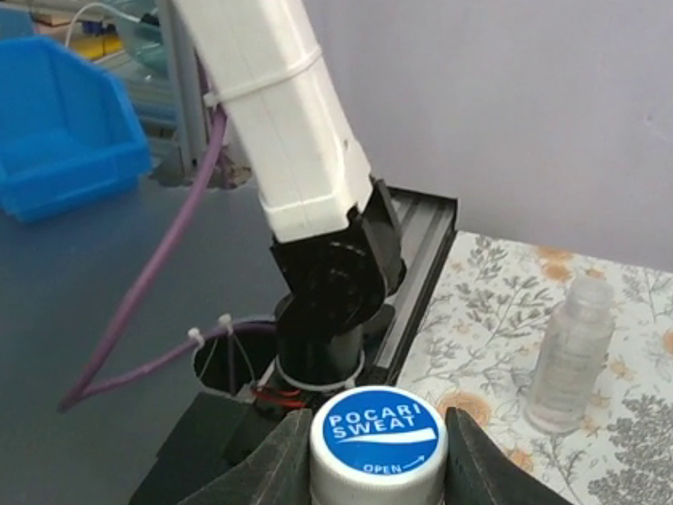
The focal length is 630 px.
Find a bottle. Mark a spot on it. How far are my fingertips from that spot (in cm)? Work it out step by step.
Where the fingertips would meet: at (380, 424), depth ≈ 14.9 cm
Bottle: at (572, 356), depth ≈ 40.2 cm
Forward = object depth - fingertip depth = 40.2 - 14.9 = 25.3 cm
Right of the fingertips ≈ 12.0 cm
Down from the fingertips ≈ -1.1 cm
Distance = √(forward² + right² + down²) = √(25.3² + 12.0² + (-1.1)²) = 28.0 cm
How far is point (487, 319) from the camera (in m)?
0.551
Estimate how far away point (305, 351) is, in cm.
43.3
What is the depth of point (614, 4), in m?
0.546
